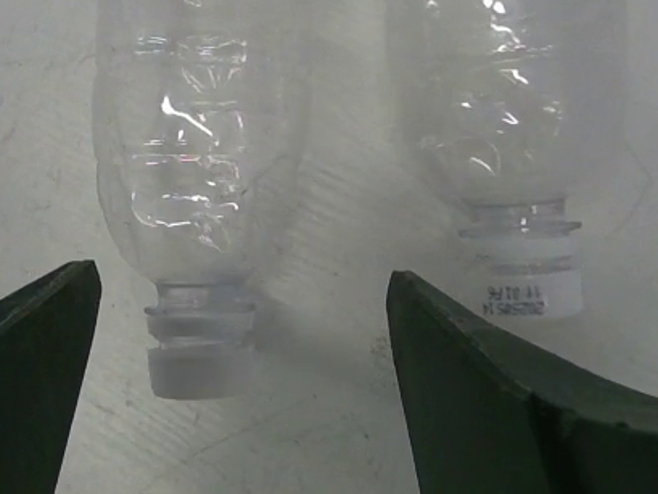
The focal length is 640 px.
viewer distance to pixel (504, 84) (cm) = 17
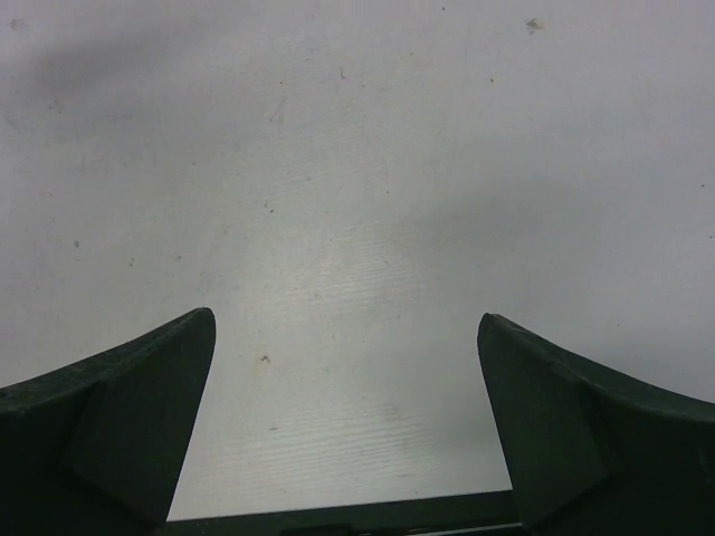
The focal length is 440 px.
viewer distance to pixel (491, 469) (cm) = 29
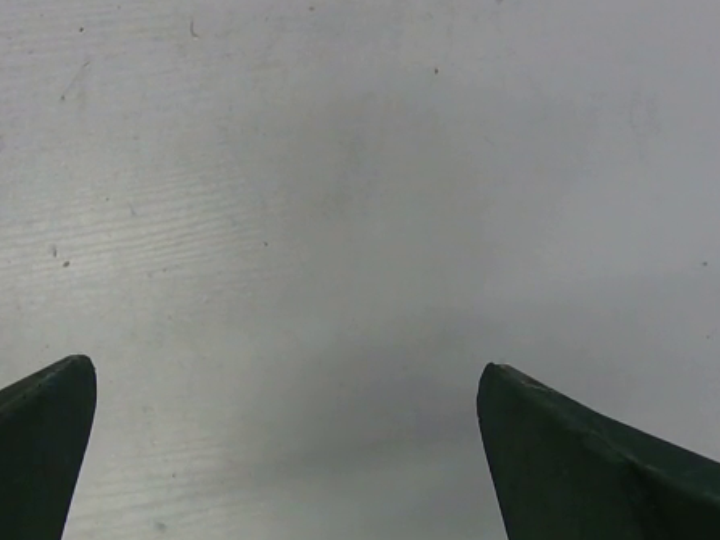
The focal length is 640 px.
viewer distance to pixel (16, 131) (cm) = 27
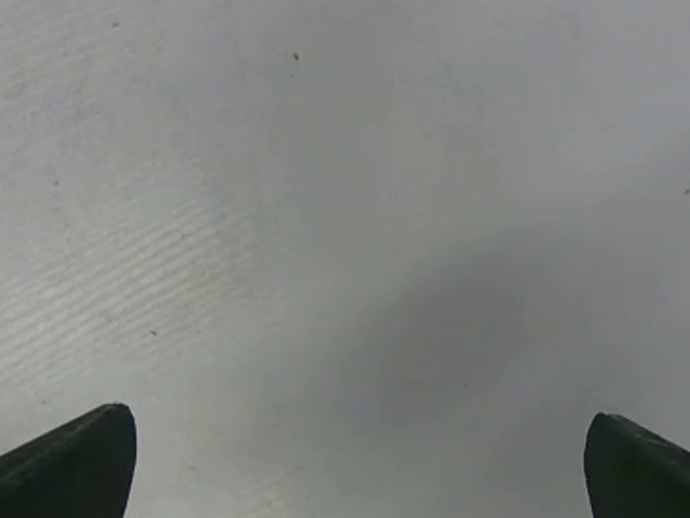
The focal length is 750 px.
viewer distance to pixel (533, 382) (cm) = 28
